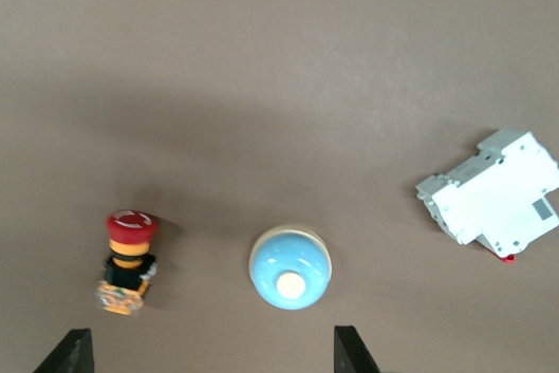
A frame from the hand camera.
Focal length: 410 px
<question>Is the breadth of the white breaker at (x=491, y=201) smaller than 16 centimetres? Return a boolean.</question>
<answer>True</answer>
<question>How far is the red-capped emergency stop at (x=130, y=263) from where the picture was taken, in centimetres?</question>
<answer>Roughly 31.6 centimetres</answer>
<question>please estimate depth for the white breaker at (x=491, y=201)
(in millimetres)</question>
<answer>Roughly 273 millimetres</answer>
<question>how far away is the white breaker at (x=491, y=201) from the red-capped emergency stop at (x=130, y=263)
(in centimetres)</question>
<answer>Roughly 26.3 centimetres</answer>
